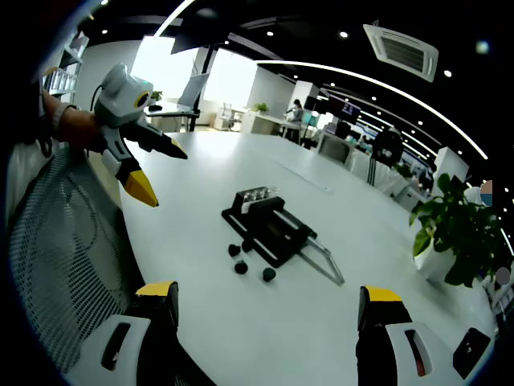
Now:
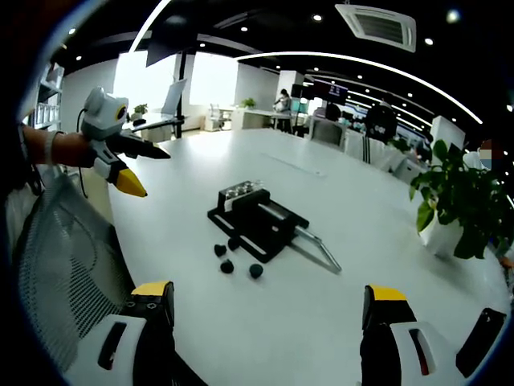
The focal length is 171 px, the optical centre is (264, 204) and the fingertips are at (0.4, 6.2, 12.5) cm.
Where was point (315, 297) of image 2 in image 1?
[319, 304]
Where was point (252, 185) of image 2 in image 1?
[269, 191]
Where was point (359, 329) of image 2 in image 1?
[355, 331]
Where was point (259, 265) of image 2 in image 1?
[272, 270]
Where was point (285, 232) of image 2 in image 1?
[296, 240]
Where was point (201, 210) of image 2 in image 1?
[215, 208]
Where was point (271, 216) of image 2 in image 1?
[285, 224]
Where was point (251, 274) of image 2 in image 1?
[264, 277]
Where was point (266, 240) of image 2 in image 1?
[277, 246]
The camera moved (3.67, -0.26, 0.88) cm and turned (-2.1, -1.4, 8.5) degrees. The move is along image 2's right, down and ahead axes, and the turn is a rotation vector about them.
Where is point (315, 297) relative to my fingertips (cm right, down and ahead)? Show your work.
Match in image 1: (319, 304)
Lens distortion: too large to triangulate
Estimated depth ≈ 20.5 cm
Right of the camera ≈ 7.0 cm
Down from the camera ≈ 12.8 cm
From the fingertips = (right, down, depth) - fingertips = (7.0, 12.8, 20.5) - (0.4, 6.2, 12.5) = (6.6, 6.6, 8.0) cm
Between the fingers? no
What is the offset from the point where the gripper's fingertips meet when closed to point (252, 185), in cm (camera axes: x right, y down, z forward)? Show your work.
Match in image 1: (269, 191)
Lens distortion: small
Corrected for the turn = (269, 191) rotated by (2.1, 1.4, -8.5) degrees = (271, 184)
Shift in x = 271 - 252 = 19 px
Pixels from centre = 271 - 264 = 7 px
Depth = (focal length × move right - pixels from centre × move ahead) / shift = (171 × 3.67 - 7 × 0.88) / 19 = (627.57 - 6.16) / 19 = 621.41 / 19 = 32.7 cm
Right of the camera = (x - centre x) × depth / focal length = (252 - 264) × 32.7 / 171 = -2.3 cm
Down from the camera = (y - centre y) × depth / focal length = (185 - 204) × 32.7 / 171 = -3.6 cm
From the fingertips = (right, down, depth) - fingertips = (-2.3, -3.6, 32.7) - (0.4, 6.2, 12.5) = (-2.7, -9.8, 20.2) cm
Between the fingers? no
